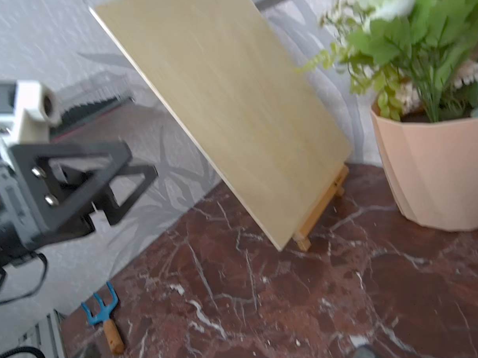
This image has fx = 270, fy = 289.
**Question:** What planar nudge makes the fingers point straight at the potted flower plant? Reply in plain English.
**Answer:** Lining the jaws up with the potted flower plant requires a translation of 0.223 metres right and 0.134 metres up.

**Question:** if the hand moves 0.15 metres straight ahead, does it still fall short of the potted flower plant
**Answer:** yep

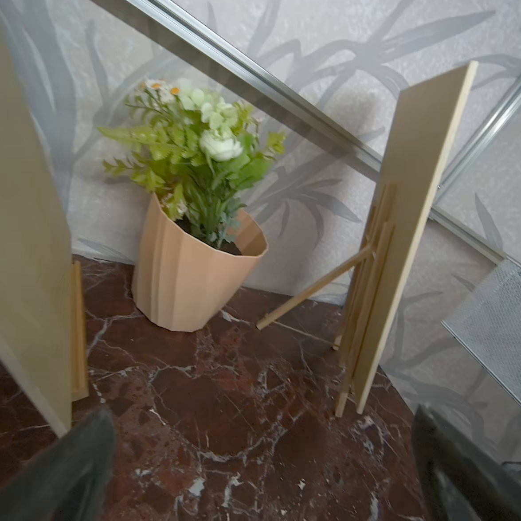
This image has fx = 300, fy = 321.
**Question:** What planar nudge makes the fingers point straight at the potted plant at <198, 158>? Reply in plain English.
**Answer:** Lining the jaws up with the potted plant requires a translation of 0.073 metres left and 0.022 metres up.

**Question:** if the hand moves 0.7 metres straight ahead, does it still fall short of the pot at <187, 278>
**Answer:** nope

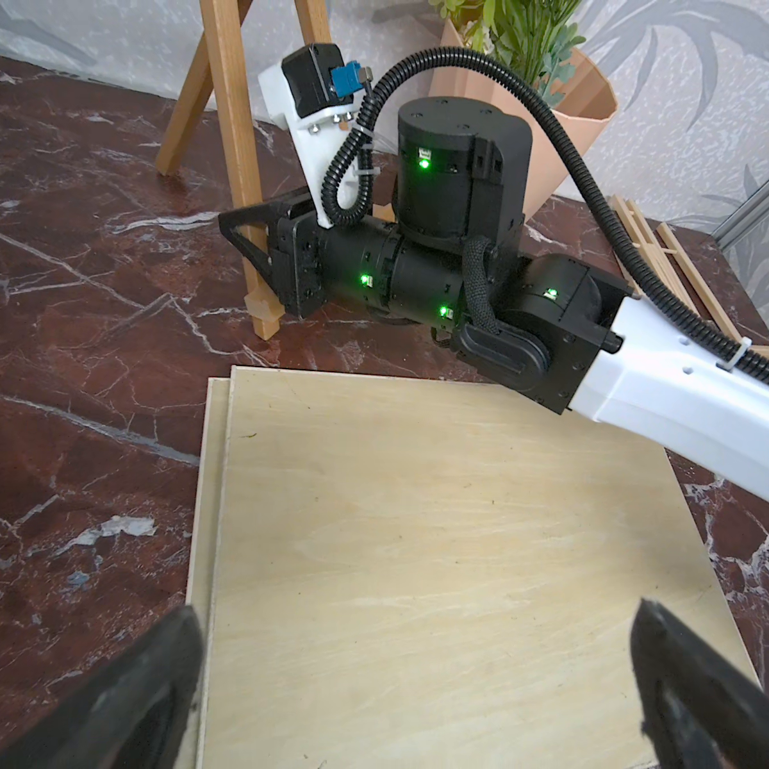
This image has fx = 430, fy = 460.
**Question:** What planar nudge makes the fingers point straight at the wooden easel at <218, 65>? Reply in plain English.
**Answer:** Lining the jaws up with the wooden easel at <218, 65> requires a translation of 0.126 metres left and 0.133 metres up.

**Question:** if the hand moves 0.4 metres straight ahead, does it still fall short of the wooden easel at <218, 65>
**Answer:** nope

